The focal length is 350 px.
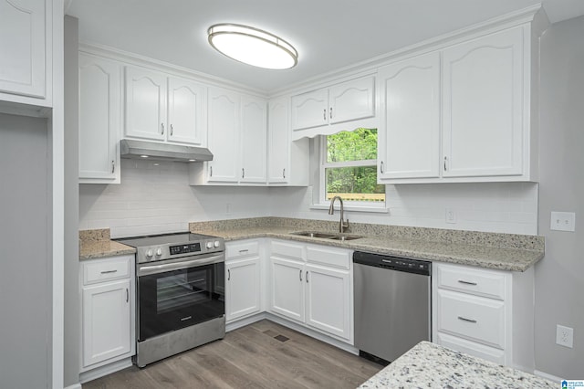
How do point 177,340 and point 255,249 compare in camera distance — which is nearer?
point 177,340

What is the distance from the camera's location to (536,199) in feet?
8.16

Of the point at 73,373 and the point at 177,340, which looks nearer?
the point at 73,373

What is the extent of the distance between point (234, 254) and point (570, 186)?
2.72 m

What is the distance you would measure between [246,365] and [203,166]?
1.88 m

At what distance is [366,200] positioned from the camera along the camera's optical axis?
3.64 m

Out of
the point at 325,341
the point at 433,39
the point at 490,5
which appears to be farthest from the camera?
the point at 325,341

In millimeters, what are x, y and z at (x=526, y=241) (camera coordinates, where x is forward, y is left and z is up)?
(2521, -1699, -341)

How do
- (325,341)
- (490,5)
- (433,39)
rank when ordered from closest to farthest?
(490,5)
(433,39)
(325,341)

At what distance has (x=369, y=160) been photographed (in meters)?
3.64

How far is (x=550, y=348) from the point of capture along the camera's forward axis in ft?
8.01

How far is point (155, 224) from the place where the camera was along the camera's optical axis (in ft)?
11.2

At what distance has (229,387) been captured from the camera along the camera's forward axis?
243cm

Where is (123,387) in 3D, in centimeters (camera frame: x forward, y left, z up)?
(243, 118, -135)

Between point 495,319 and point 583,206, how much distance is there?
3.28 feet

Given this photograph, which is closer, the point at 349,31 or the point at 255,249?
the point at 349,31

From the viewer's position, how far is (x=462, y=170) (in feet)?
8.34

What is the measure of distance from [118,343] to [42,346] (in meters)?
0.59

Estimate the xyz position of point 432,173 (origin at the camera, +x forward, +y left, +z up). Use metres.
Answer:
(2.70, -1.09, 0.17)

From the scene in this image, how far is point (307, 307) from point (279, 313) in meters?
0.41

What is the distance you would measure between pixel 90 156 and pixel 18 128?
0.71 meters

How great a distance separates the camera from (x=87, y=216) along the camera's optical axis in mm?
2977

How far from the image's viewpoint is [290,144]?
3859mm
